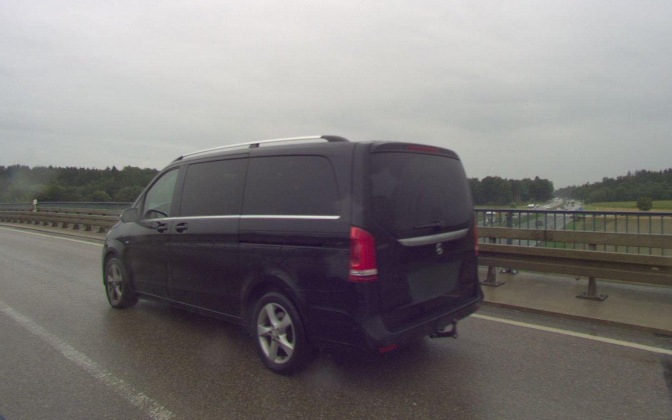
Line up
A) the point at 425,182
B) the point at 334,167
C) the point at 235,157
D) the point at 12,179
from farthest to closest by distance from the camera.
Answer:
1. the point at 12,179
2. the point at 235,157
3. the point at 334,167
4. the point at 425,182

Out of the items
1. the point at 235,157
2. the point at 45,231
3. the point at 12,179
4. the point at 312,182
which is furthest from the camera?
the point at 12,179

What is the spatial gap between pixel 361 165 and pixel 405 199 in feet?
1.38

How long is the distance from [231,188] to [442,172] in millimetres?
1939

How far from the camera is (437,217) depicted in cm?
269

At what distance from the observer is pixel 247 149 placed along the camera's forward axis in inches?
161

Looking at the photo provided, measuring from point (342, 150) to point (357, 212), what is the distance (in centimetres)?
41

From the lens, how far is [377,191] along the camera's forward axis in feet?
9.69

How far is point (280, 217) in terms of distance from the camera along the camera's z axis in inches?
140

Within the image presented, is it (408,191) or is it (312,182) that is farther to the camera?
(312,182)

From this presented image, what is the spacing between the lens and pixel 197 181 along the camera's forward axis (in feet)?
15.0

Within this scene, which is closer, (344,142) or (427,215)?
(427,215)

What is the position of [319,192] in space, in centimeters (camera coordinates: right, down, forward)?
(-11, -12, 324)

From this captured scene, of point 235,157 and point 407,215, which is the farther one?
point 235,157

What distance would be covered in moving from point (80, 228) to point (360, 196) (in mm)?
17317

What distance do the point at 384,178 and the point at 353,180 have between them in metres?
0.21

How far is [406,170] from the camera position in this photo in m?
2.77

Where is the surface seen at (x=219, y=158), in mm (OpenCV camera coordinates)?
(-1128, -489, 4435)

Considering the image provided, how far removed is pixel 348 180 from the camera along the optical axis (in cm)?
299

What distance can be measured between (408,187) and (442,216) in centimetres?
27

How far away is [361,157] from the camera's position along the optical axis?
2.95m

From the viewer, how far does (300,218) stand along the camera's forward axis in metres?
3.47

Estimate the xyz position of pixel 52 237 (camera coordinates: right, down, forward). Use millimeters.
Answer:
(-9051, 848, 14750)
